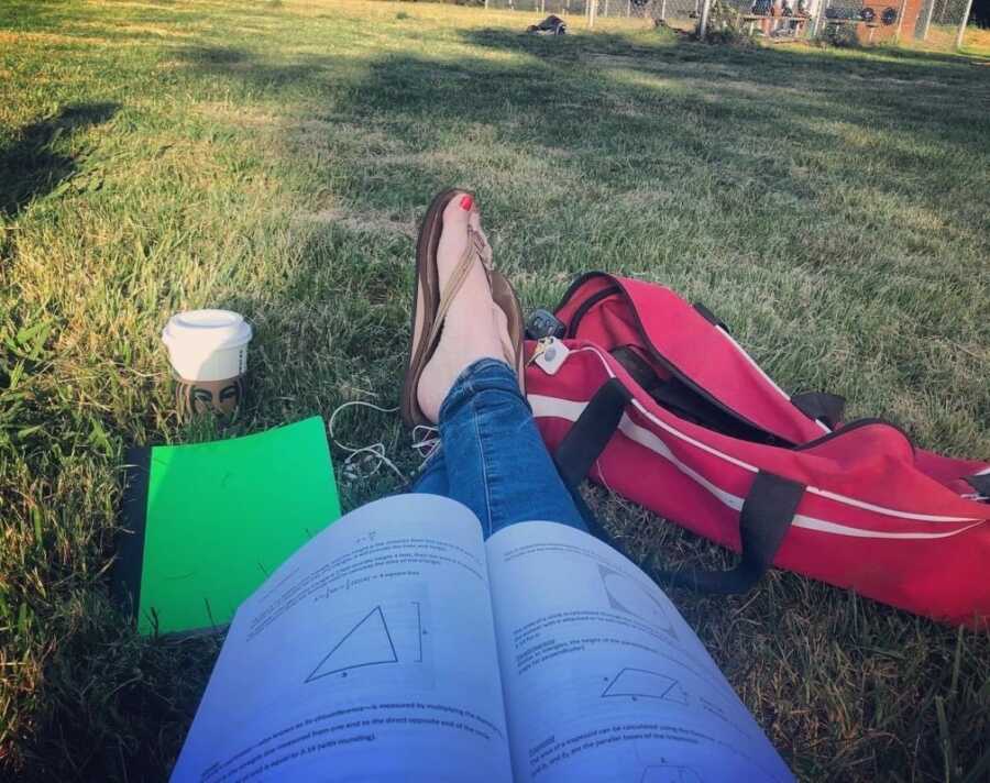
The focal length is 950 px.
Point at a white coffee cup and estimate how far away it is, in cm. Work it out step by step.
Position in the image: (208, 360)
Edge pixels: (207, 310), (208, 411)
Apparent span = sqrt((208 - 207)**2 + (411 - 310)**2) = 101 px
Physical span ~ 10.1 cm
Distance = focal length * physical span / apparent span = 950 * 10.1 / 101 = 95.0 cm
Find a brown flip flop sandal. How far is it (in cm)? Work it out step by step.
Position in the image: (440, 300)
Edge pixels: (429, 423), (466, 190)
Apparent span = sqrt((466 - 429)**2 + (423 - 190)**2) = 236 px
Physical span ~ 27.0 cm
Distance = focal length * physical span / apparent span = 950 * 27.0 / 236 = 108.7 cm
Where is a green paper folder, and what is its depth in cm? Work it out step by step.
Position in the image: (219, 522)
Edge pixels: (120, 597), (325, 439)
Apparent span = sqrt((325 - 120)**2 + (597 - 439)**2) = 259 px
Physical span ~ 23.5 cm
Distance = focal length * physical span / apparent span = 950 * 23.5 / 259 = 86.2 cm
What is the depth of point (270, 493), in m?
0.89
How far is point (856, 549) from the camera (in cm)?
82.8
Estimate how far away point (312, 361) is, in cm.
110.6
